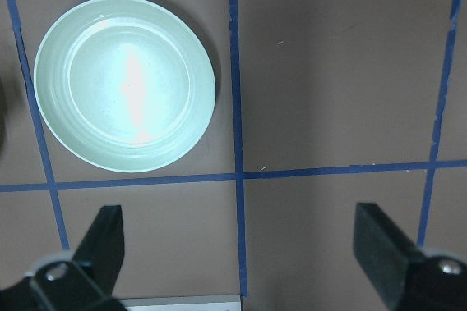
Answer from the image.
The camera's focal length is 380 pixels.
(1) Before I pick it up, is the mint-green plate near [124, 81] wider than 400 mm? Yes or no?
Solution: No.
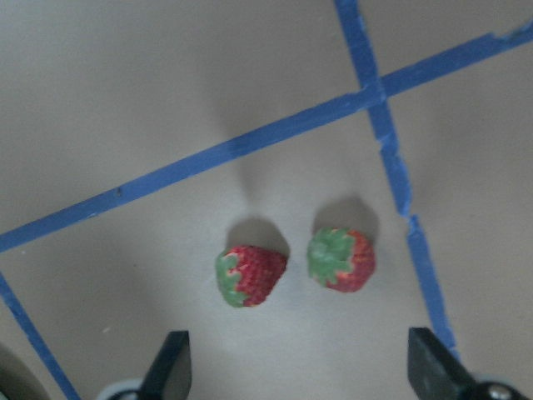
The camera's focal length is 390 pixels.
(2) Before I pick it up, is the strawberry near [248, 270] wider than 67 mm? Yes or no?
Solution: No.
